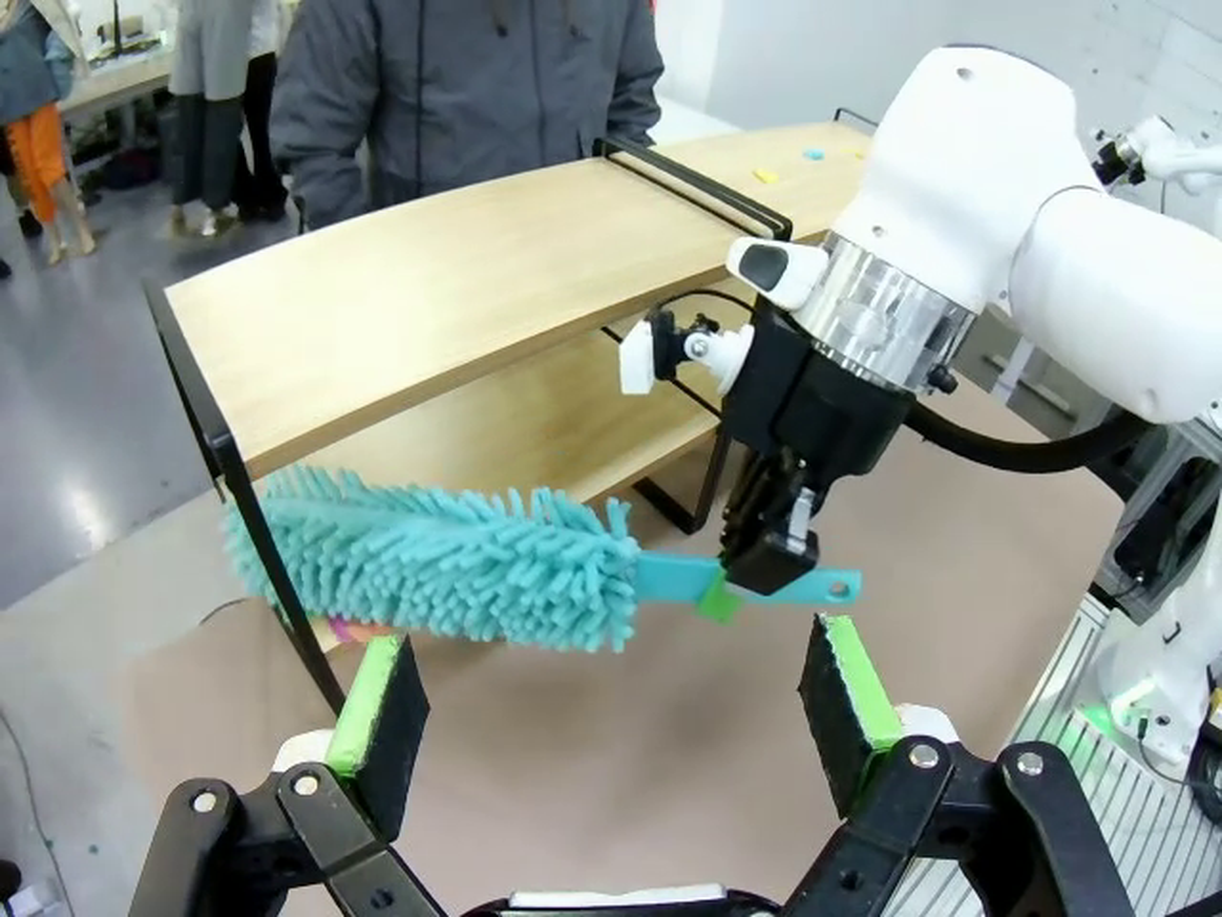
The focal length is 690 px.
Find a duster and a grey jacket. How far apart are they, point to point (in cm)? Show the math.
Duster: pixel (449, 560), depth ~ 40.9 cm
Grey jacket: pixel (468, 79), depth ~ 78.0 cm
Offset in the image plane ~ 56.1 cm
Depth offset = 78.0 - 40.9 = 37.1 cm
Distance = sqrt(offset in the image plane**2 + depth offset**2) = sqrt(56.1**2 + 37.1**2) = 67.3 cm
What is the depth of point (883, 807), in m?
0.09
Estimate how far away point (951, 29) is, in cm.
222.2
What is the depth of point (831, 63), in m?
2.06
